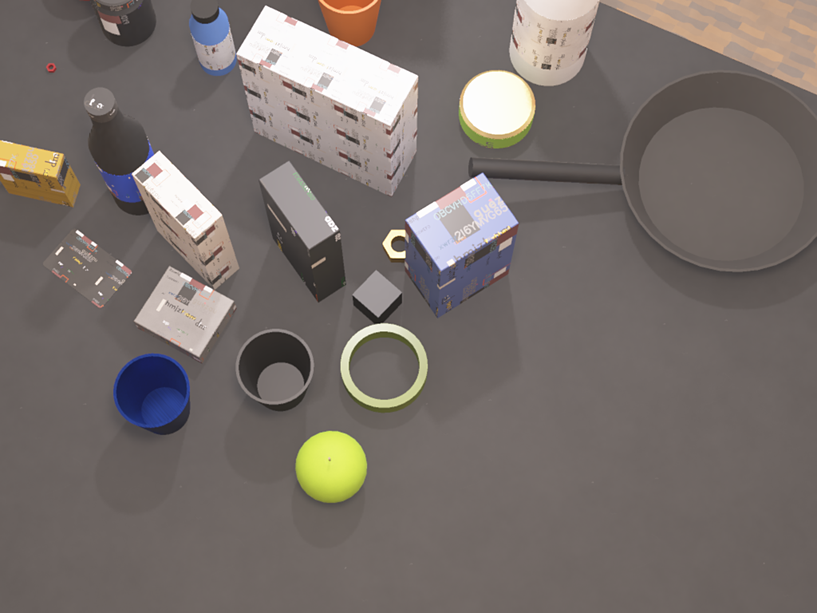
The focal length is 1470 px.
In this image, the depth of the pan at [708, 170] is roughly 1.7 m.
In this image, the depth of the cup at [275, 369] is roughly 1.6 m.
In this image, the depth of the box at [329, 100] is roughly 1.5 m.
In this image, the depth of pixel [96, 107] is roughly 1.4 m.
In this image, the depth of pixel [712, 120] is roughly 1.7 m.
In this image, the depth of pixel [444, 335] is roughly 1.6 m.
